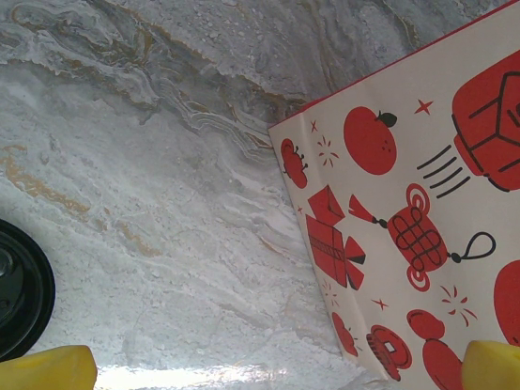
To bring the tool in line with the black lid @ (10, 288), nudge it left.
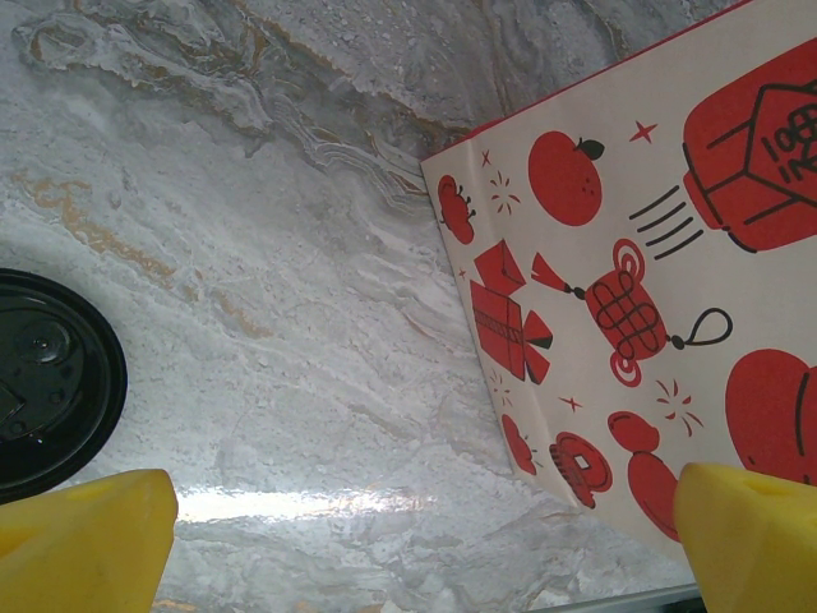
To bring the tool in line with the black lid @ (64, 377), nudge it left.
